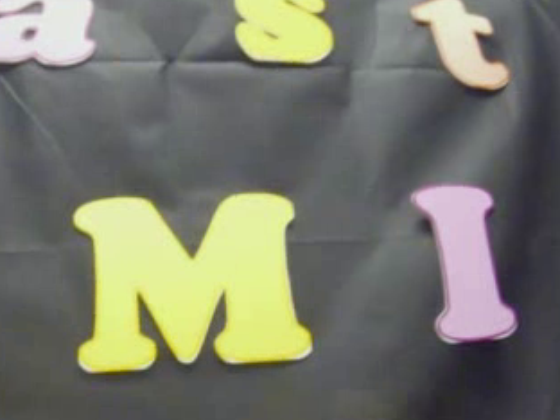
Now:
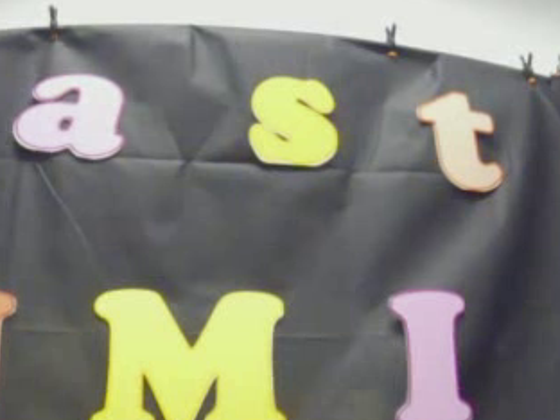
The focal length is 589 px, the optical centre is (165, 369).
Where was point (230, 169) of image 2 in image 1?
[217, 68]
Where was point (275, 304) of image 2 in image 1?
[284, 205]
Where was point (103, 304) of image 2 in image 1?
[84, 216]
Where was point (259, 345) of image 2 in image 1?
[270, 251]
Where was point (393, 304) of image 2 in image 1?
[417, 200]
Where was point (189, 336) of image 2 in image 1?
[188, 246]
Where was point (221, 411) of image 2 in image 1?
[234, 330]
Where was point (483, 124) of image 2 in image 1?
[482, 26]
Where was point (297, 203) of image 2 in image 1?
[295, 101]
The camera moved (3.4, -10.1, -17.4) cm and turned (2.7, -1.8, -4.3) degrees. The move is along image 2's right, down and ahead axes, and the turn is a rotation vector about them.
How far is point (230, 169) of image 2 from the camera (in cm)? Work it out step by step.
In image 1: (217, 68)
Lens distortion: too large to triangulate
Estimated depth ~ 110.8 cm
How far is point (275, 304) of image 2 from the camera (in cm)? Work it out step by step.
In image 1: (284, 205)
Lens distortion: too large to triangulate
Estimated depth ~ 107.6 cm
